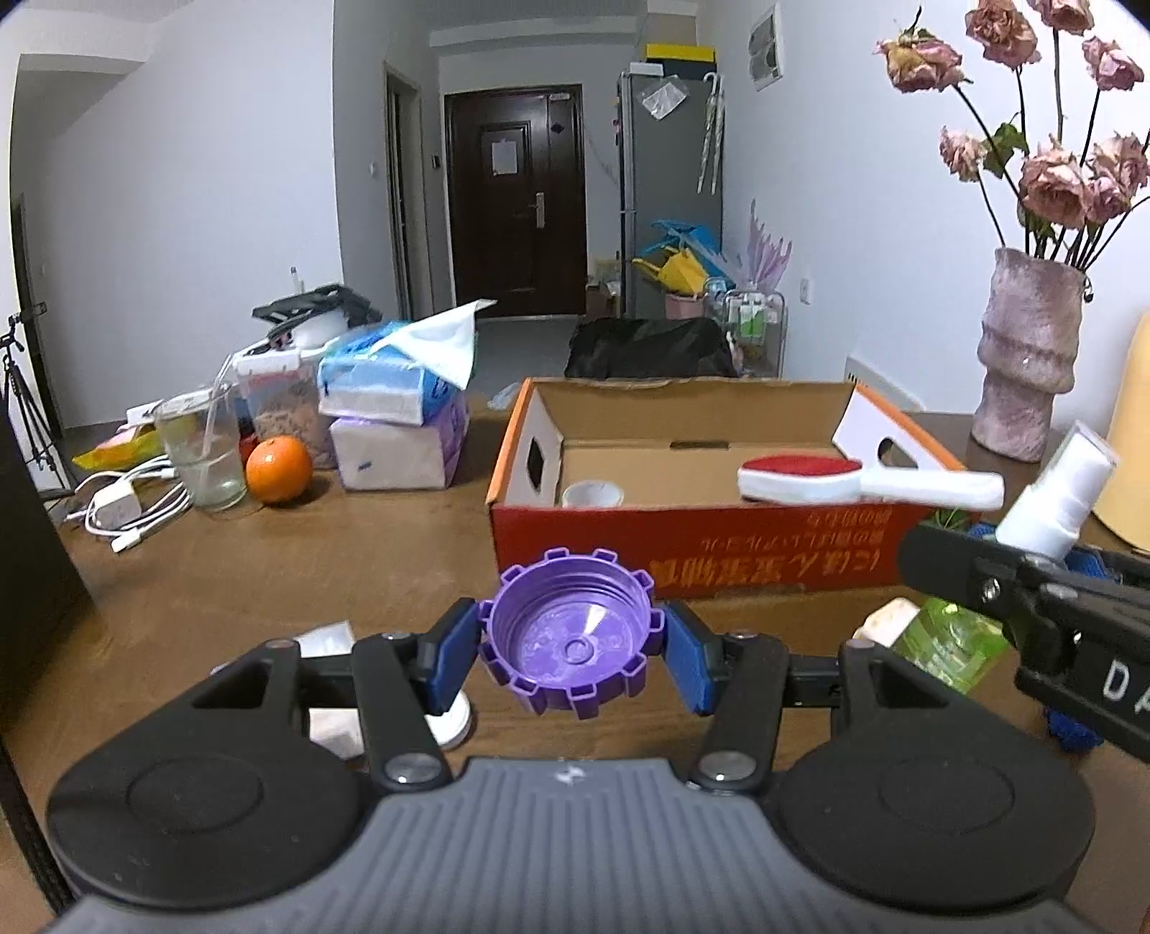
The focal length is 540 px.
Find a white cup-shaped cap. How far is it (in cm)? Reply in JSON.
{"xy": [601, 491], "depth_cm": 40.1}
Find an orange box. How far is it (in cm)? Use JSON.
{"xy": [676, 442], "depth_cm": 51.5}
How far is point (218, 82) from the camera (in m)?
1.789
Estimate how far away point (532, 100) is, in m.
3.735
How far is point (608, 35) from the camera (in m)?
3.338
